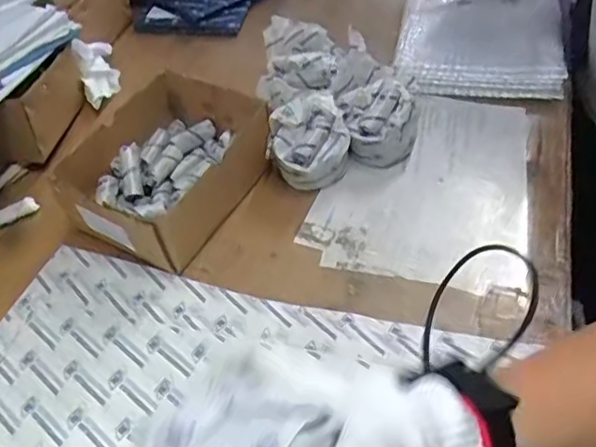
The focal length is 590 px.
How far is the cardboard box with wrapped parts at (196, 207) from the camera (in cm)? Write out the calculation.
Endpoints: (228, 88), (103, 239)
True span ≈ 22.0 cm
Span in pixels = √((228 - 103)² + (239 - 88)²) = 196 px
Distance from the camera = focal length · true span / span in pixels = 590 · 22.0 / 196 = 66.2 cm
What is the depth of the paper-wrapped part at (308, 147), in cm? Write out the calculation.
Endpoints: (309, 92), (309, 190)
True span ≈ 11.2 cm
Span in pixels = 190 - 92 = 98 px
Distance from the camera = focal length · true span / span in pixels = 590 · 11.2 / 98 = 67.4 cm
